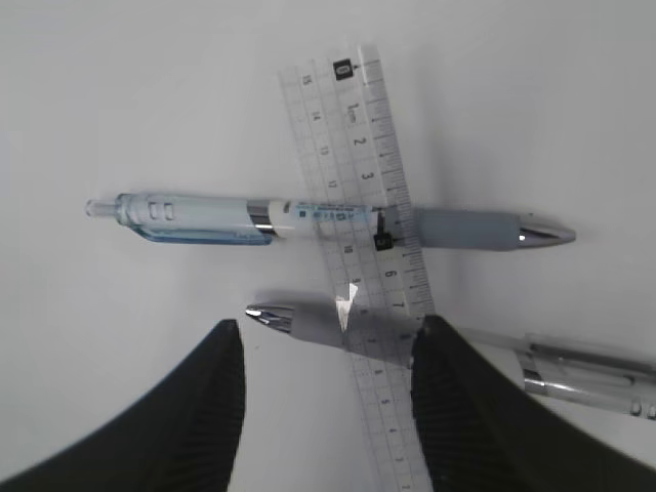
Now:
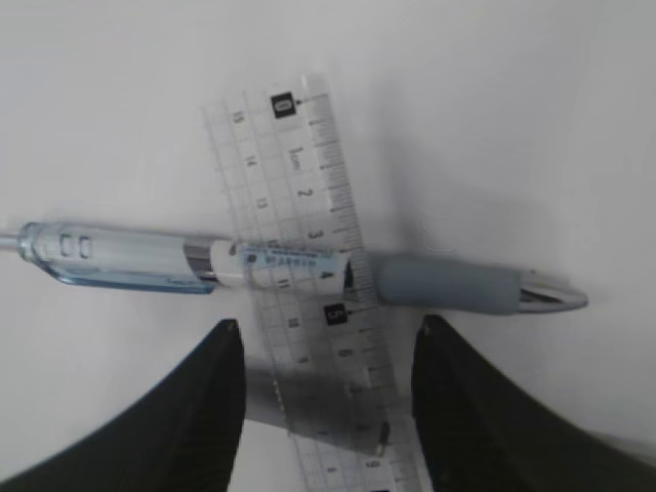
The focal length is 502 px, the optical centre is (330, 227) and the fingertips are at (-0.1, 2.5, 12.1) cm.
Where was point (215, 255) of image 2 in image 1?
[272, 213]
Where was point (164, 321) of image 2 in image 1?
[231, 270]
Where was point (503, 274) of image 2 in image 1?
[507, 217]
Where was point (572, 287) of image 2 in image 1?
[563, 225]
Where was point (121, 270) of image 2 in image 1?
[196, 228]
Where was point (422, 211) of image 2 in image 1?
[454, 156]
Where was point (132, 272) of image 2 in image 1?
[205, 229]
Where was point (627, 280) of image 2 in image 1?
[608, 217]
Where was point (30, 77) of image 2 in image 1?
[123, 70]
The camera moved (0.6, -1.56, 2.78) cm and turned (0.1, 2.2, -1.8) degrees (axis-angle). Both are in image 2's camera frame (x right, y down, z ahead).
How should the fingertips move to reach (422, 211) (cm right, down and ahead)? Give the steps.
In image 1: (454, 156)
Lens distortion: small
Corrected for the turn = (454, 156) rotated by (-0.1, -2.2, 1.8) degrees = (436, 161)
Shift in y = 161 - 211 = -50 px
Pixels from centre = 161 - 227 = -66 px
Depth = (focal length × move down - pixels from centre × move ahead) / shift = (502 × (-1.56) - (-66) × 2.78) / (-50) = (-783.12 - (-183.48)) / (-50) = -599.64 / (-50) = 12.0 cm
Right of the camera = (x - centre x) × depth / focal length = (422 - 330) × 12.0 / 502 = 2.2 cm
Down from the camera = (y - centre y) × depth / focal length = (211 - 227) × 12.0 / 502 = -0.4 cm
Offset = (right, down, depth) - fingertips = (2.2, -0.4, 12.0) - (-0.1, 2.5, 12.1) = (2.3, -2.9, -0.1) cm
Between the fingers? no
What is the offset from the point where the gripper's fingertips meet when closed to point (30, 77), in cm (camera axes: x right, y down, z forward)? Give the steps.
In image 1: (123, 70)
Lens distortion: small
Corrected for the turn = (123, 70) rotated by (-0.1, -2.2, 1.8) degrees = (105, 62)
Shift in x = 105 - 30 = 75 px
Pixels from centre = 105 - 330 = -225 px
Depth = (focal length × move right - pixels from centre × move ahead) / shift = (502 × 0.6 - (-225) × 2.78) / 75 = (301.2 - (-625.5)) / 75 = 926.7 / 75 = 12.4 cm
Right of the camera = (x - centre x) × depth / focal length = (30 - 330) × 12.4 / 502 = -7.4 cm
Down from the camera = (y - centre y) × depth / focal length = (77 - 227) × 12.4 / 502 = -3.7 cm
Offset = (right, down, depth) - fingertips = (-7.4, -3.7, 12.4) - (-0.1, 2.5, 12.1) = (-7.3, -6.2, 0.3) cm
Between the fingers? no
